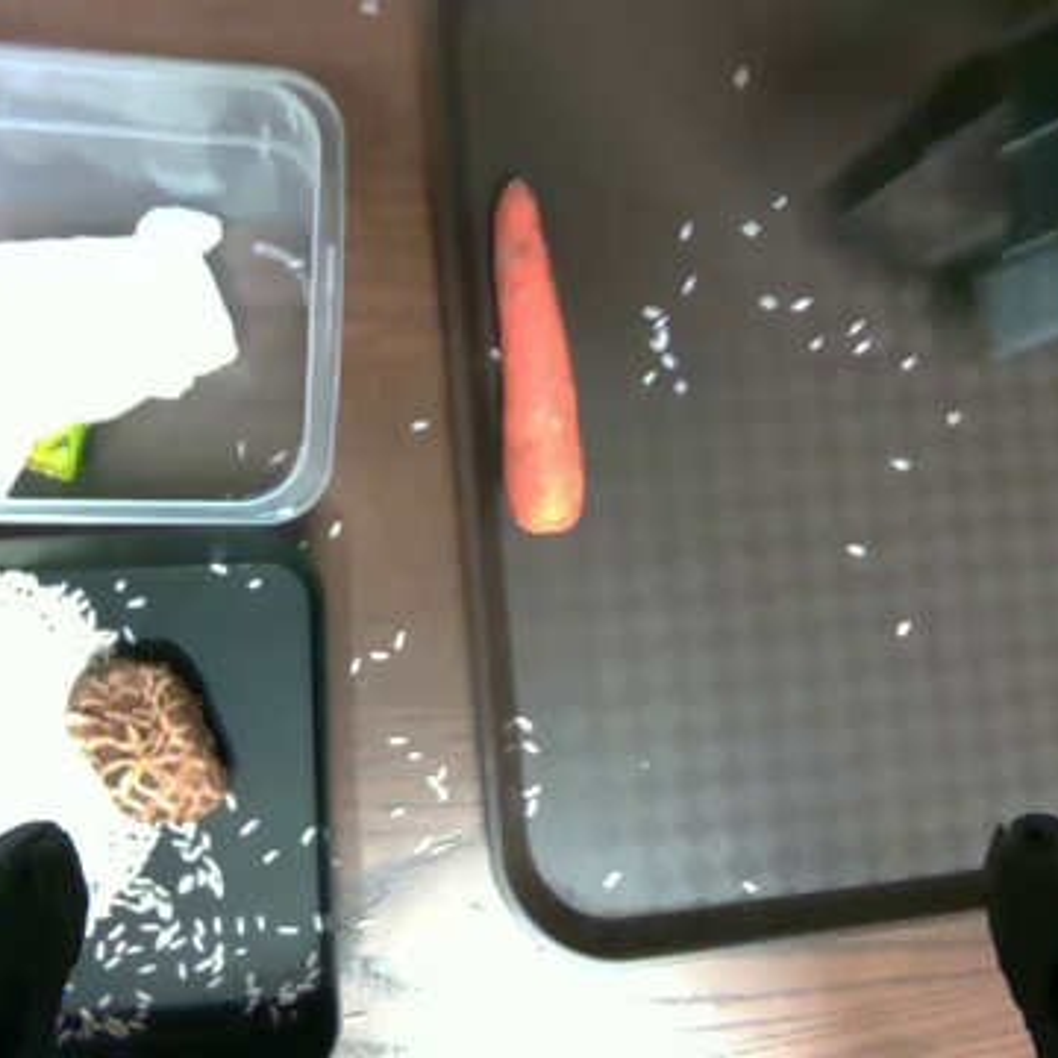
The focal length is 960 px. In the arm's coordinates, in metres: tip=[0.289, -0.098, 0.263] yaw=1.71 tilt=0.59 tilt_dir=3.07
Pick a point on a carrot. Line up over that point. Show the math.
Carrot: pixel (536, 351)
Going straight down, the gripper lands at: (434, 700)
Error right in the image ≈ 0.033 m
Error up in the image ≈ 0.129 m
Image right, in the arm's axes = (cos(yaw), sin(yaw)) = (cos(1.71), sin(1.71)) = (-0.139, 0.990)
Image up, in the arm's axes = (-sin(yaw), cos(yaw)) = (-0.990, -0.139)
Move = error right × image right + error up × image up = 0.033 × (-0.139, 0.990) + 0.129 × (-0.990, -0.139) = (-0.132, 0.015) m
Target = tip + move = (0.289, -0.098) + (-0.132, 0.015) = (0.157, -0.083) m
Distance to move = √((-0.132)² + 0.015²) = 0.133 m
Already lined up (within 0.02 m)? 0.133 ≥ 0.02, so no
